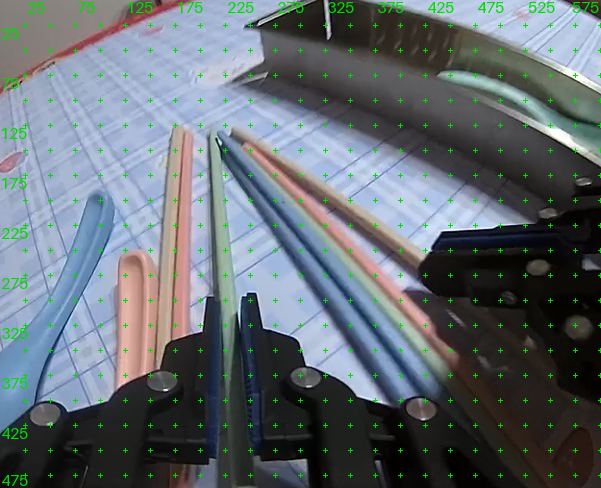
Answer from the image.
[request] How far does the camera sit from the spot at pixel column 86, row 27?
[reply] The depth is 867 millimeters.
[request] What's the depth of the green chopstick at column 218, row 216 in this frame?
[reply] About 167 millimeters.
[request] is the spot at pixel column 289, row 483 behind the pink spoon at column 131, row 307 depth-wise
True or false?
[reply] false
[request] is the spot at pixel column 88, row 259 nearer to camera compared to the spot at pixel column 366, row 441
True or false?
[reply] false
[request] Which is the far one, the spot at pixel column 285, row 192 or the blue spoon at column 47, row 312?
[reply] The farther one is the spot at pixel column 285, row 192.
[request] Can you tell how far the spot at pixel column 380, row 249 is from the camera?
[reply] 157 millimeters.
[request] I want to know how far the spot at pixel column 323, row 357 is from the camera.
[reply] Around 130 millimeters.
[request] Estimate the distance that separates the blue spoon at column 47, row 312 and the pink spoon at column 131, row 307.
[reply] Roughly 44 millimeters in a straight line.
